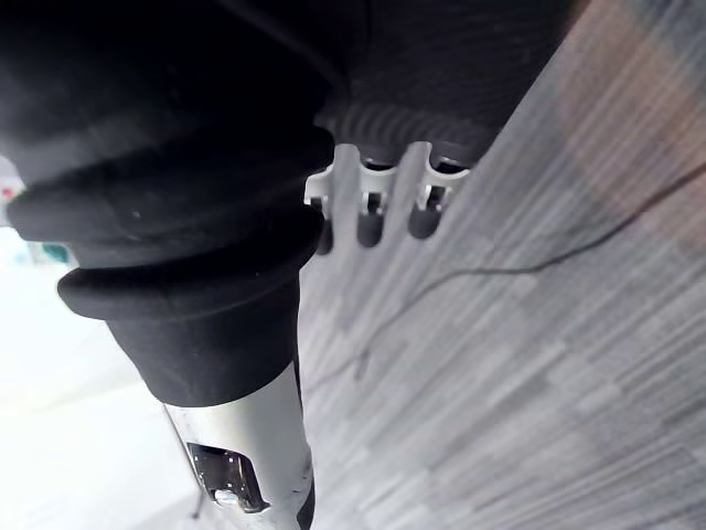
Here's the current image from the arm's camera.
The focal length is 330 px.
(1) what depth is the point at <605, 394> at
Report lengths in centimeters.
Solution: Roughly 60.6 centimeters.
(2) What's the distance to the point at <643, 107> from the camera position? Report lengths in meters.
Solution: Roughly 0.491 meters.
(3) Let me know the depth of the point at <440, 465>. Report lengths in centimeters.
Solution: Roughly 93.6 centimeters.
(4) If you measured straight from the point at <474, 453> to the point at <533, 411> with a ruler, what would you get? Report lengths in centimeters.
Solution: Roughly 21.9 centimeters.
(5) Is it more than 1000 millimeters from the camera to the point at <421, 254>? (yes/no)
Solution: No.
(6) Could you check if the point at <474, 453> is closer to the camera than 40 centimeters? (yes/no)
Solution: No.
